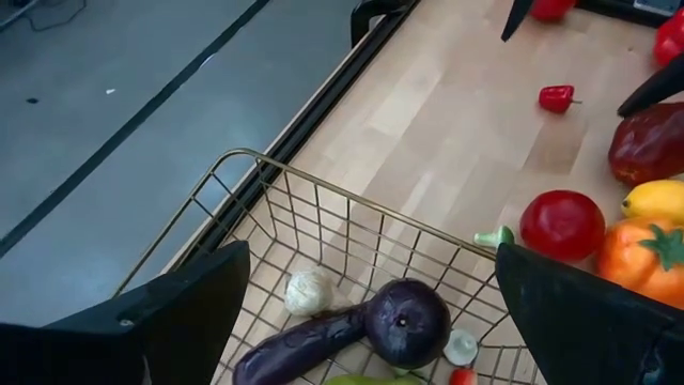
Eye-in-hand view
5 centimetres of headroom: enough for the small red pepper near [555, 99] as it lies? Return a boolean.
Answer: True
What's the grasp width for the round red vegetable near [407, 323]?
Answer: About 6.5 centimetres
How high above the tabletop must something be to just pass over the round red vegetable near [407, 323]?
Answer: About 7.6 centimetres
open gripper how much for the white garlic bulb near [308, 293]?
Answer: About 4.3 centimetres
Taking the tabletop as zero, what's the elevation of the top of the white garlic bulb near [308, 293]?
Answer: About 4.3 centimetres
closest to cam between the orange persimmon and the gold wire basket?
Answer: The orange persimmon
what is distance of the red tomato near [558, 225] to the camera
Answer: About 30.9 centimetres
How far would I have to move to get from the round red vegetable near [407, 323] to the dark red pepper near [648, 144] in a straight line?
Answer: About 30.3 centimetres
